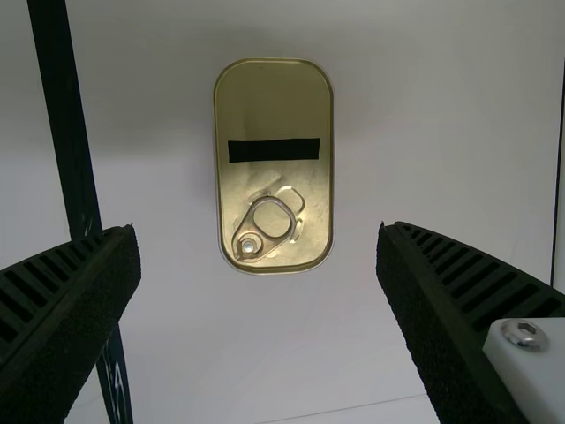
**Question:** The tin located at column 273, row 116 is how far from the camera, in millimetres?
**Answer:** 162 mm.

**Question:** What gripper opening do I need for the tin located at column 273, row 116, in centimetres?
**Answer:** 5.6 cm.

